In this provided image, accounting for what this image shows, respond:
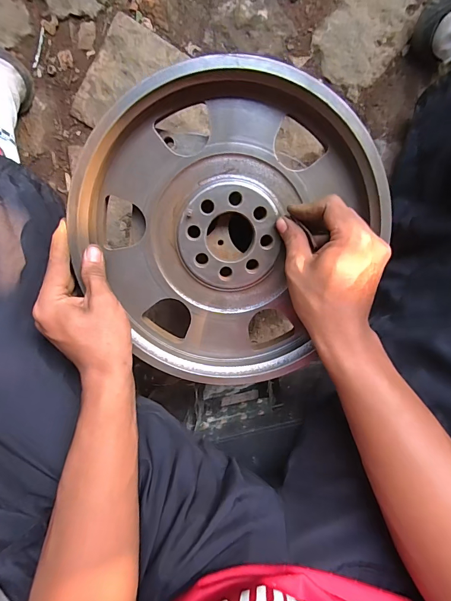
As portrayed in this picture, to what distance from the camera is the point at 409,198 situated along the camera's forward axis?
0.523 meters

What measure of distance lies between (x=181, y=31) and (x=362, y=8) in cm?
29.2

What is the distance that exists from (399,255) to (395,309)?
0.358 ft

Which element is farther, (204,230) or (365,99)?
(365,99)

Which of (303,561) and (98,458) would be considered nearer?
(98,458)

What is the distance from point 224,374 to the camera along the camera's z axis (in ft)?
1.261

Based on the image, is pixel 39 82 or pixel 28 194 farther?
pixel 39 82

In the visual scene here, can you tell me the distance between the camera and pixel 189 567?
12.94 inches

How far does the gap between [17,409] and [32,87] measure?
21.08 inches

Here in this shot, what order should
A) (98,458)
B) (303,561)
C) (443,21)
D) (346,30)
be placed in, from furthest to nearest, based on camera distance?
(346,30), (443,21), (303,561), (98,458)

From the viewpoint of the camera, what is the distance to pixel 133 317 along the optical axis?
385 mm

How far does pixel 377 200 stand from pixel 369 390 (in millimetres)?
180

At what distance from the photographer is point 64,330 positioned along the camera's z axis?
30.2 cm

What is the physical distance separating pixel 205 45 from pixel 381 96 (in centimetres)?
30.7

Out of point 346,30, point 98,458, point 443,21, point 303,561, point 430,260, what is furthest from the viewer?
point 346,30

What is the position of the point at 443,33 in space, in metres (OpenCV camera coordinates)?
(0.321, -0.394, 0.518)

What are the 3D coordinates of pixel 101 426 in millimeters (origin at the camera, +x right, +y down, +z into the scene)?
(-107, 108, 302)

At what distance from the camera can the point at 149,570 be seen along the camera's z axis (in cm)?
32.2

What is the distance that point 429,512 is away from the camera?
25.9cm

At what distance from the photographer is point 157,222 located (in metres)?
0.361

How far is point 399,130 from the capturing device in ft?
1.949

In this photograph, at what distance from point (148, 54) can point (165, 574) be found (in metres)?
0.690

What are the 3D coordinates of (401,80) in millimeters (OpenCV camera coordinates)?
(294, -368, 586)
